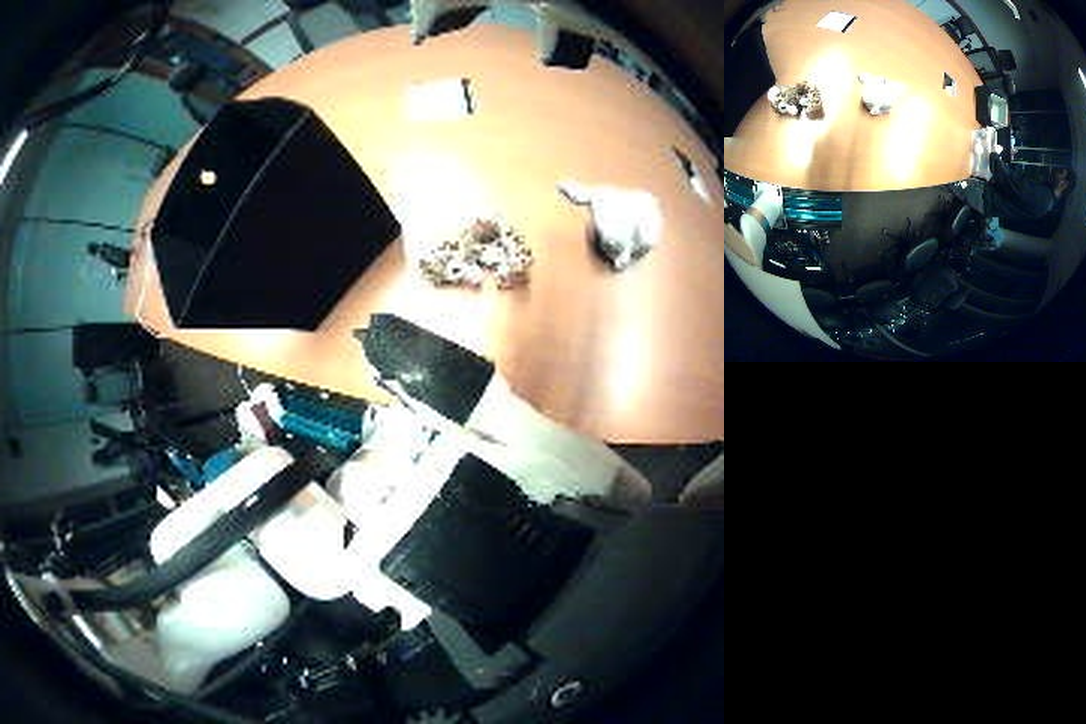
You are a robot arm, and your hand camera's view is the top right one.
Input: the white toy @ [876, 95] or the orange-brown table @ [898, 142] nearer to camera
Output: Looks like the white toy.
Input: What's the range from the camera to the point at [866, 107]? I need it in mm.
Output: Roughly 327 mm from the viewpoint.
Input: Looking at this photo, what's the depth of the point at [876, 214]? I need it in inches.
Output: I'd estimate 54.7 in.
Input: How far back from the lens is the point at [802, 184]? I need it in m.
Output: Somewhere near 0.281 m.
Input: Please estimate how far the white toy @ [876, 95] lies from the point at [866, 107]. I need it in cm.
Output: Around 8.1 cm.
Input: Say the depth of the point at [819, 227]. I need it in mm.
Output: The camera is 371 mm from the point at [819, 227].
